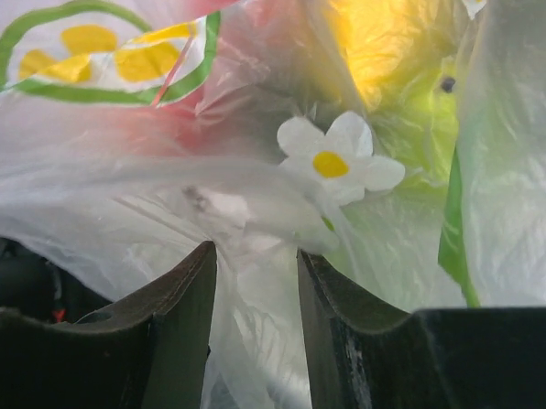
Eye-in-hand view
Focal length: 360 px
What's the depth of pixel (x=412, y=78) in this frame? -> 237 mm
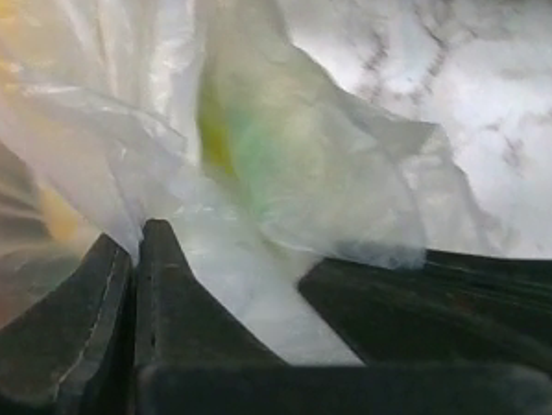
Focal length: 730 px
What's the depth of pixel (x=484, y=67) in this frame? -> 391 mm
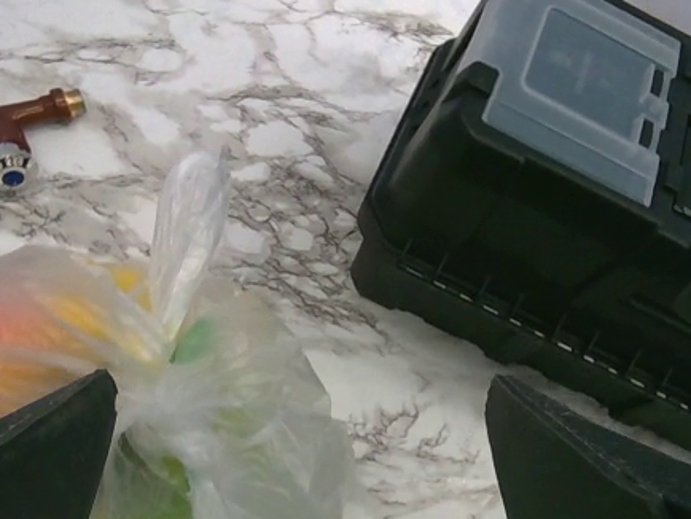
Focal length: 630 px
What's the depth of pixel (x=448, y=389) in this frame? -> 488 mm
